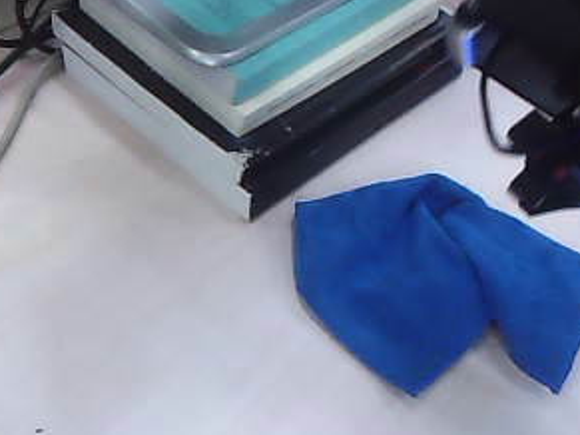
How far back from the lens is the point at 475,424? Reply in plain English. The point at 475,424 sits 60.4 centimetres from the camera.
From where this photo was taken, how far away is the point at 449,306? Reply in plain English. The distance from the camera to the point at 449,306 is 63.4 centimetres.
is the camera less than 100 centimetres away from the point at 284,280
True or false? true
In this picture, how far from the camera is the point at 383,278? Reply in plain English. The scene depth at the point at 383,278 is 65.0 centimetres.
Work out how far the point at 449,306 is from the point at 194,360. Reply in plain English. Taking depth into account, the point at 449,306 and the point at 194,360 are 18.3 centimetres apart.
